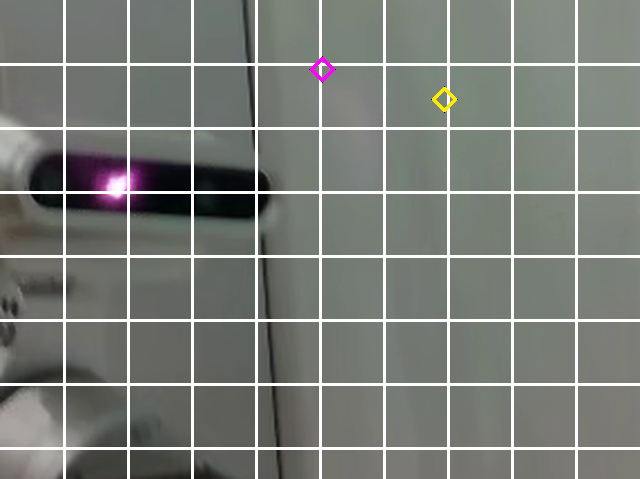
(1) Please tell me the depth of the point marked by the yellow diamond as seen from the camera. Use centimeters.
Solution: 127 centimeters
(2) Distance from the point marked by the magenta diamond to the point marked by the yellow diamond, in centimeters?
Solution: 31 centimeters
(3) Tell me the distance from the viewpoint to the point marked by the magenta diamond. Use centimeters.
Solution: 155 centimeters
